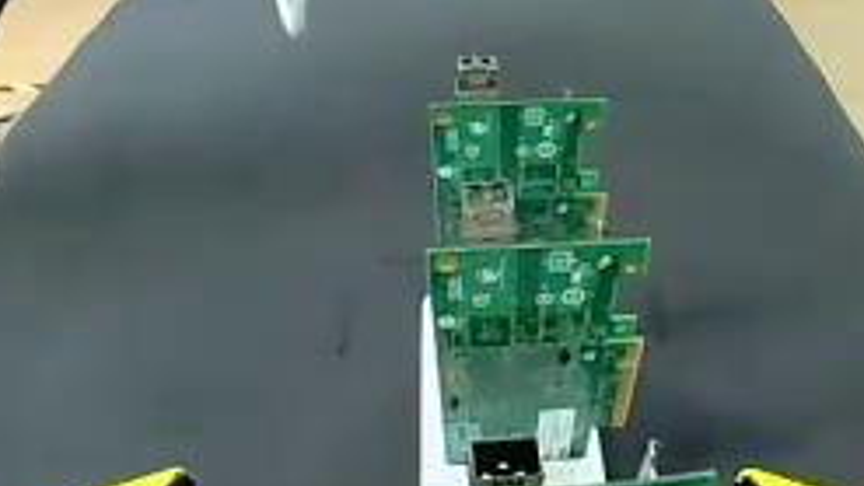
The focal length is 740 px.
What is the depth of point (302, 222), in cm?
44.0
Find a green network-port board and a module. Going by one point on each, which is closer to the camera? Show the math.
Green network-port board: at (505, 159), depth ≈ 27.5 cm
Module: at (543, 351), depth ≈ 23.9 cm
Compare the depths: 23.9 < 27.5
Closer: module
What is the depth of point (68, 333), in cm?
37.3
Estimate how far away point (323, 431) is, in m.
0.330
